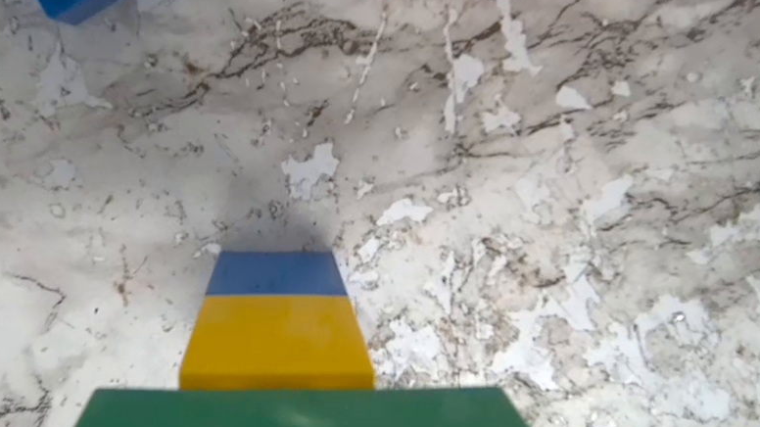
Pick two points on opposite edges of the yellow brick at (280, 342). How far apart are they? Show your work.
Physical span ~ 3.3 cm
Endpoints: (189, 342), (364, 342)
Span in the image = 364 - 189 = 175 px
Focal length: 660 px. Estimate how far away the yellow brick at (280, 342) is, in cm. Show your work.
Depth = focal length * physical span / span in the image = 660 * 3.3 / 175 = 12.4 cm
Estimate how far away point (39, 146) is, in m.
0.176
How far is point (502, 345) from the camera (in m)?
0.185
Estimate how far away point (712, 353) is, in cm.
18.6
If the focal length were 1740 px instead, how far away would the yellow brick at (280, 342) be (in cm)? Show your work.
Depth = focal length * physical span / span in the image = 1740 * 3.3 / 175 = 32.8 cm
